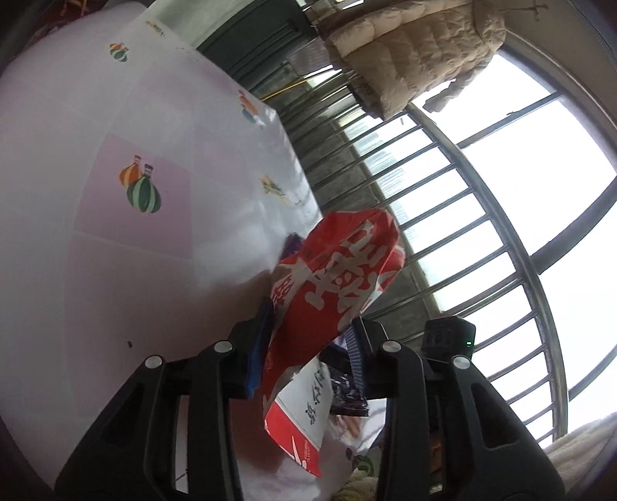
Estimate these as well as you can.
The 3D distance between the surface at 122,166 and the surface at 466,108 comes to 1.696 metres.
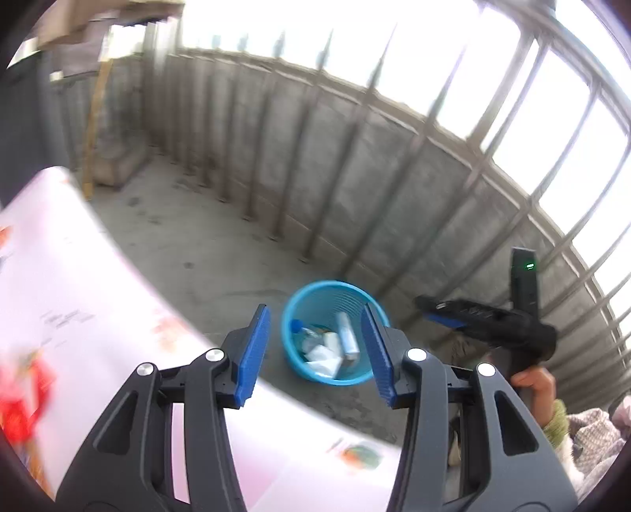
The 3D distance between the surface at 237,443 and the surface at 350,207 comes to 0.747 metres.
